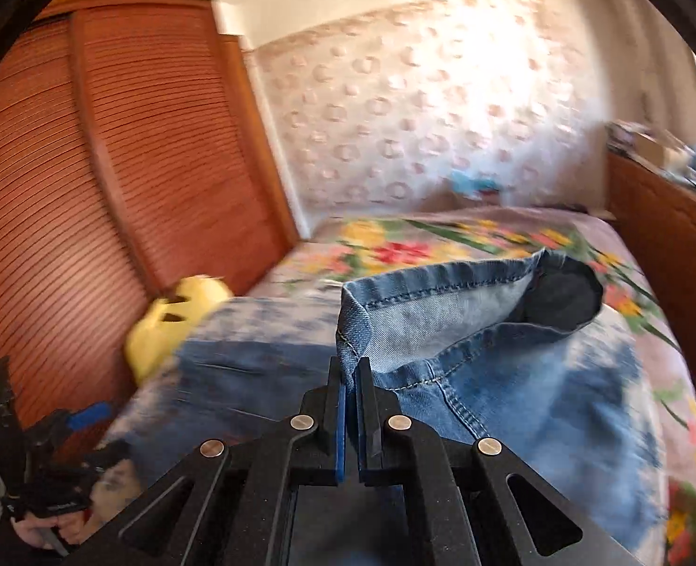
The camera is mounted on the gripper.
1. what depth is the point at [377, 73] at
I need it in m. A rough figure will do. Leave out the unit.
1.50
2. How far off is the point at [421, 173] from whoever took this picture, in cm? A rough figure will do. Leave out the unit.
180
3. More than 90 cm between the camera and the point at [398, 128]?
Yes
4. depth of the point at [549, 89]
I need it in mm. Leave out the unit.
1133
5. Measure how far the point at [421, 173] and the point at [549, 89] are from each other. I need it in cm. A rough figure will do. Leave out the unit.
108
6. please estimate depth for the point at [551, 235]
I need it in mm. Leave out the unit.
884
